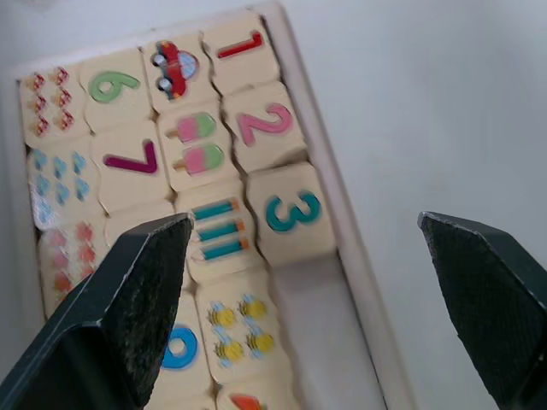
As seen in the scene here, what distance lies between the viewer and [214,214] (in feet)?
0.42

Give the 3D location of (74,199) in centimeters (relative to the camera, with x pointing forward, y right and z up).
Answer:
(13.1, -7.9, 0.1)

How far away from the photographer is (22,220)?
13.4 cm

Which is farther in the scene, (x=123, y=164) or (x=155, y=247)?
(x=123, y=164)

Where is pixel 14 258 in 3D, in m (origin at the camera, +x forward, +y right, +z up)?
(0.132, -0.105, -0.023)

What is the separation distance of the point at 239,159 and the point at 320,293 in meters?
0.06

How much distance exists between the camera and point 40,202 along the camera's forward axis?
13.3 centimetres

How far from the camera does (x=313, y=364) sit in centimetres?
11.7

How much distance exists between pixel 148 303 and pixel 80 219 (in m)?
0.08

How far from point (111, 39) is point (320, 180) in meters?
0.11

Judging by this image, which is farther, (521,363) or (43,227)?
(43,227)

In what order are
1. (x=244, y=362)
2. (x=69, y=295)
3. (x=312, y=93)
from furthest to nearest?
(x=312, y=93)
(x=244, y=362)
(x=69, y=295)

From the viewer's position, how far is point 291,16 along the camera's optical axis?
14.7cm

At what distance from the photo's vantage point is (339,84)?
14.0 centimetres

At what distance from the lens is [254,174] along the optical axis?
0.13 metres

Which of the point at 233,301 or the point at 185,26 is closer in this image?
the point at 233,301

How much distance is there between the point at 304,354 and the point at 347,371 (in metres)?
0.02

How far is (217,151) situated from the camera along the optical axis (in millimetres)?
131

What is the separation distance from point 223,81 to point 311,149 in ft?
0.15

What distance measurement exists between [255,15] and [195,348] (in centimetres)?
13.7

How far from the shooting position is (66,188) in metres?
0.13

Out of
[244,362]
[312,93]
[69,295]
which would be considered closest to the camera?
[69,295]

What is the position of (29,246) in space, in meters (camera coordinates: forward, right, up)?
(0.132, -0.098, -0.018)
